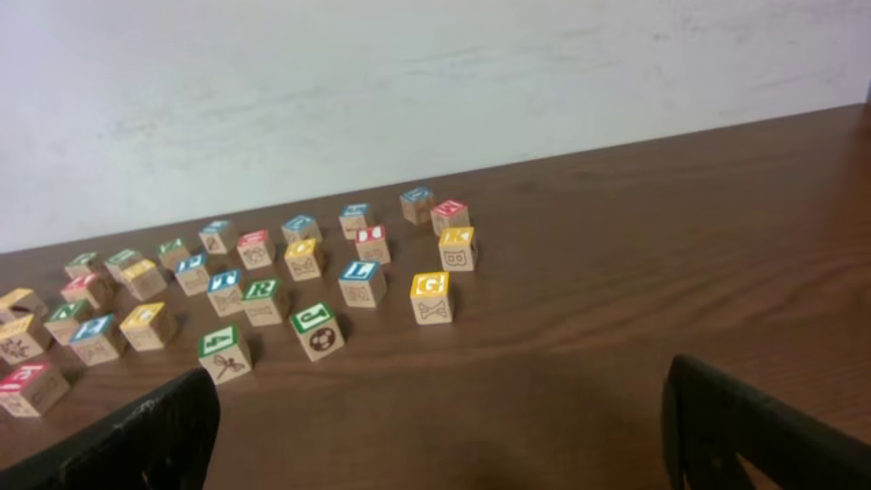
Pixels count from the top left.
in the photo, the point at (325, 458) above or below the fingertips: below
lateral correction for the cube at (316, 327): left
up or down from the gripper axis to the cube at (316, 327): down
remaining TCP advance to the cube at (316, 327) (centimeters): 21.1
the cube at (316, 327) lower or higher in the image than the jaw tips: higher
